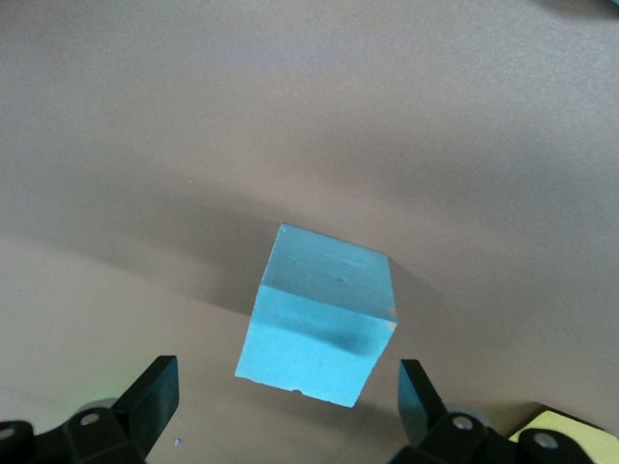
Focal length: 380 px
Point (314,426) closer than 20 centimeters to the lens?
No
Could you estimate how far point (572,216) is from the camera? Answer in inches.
7.5 inches
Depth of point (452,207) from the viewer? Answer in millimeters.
194 millimeters
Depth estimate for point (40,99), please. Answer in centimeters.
18.5 centimeters
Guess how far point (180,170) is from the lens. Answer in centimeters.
19.7 centimeters
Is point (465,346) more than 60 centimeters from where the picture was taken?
No
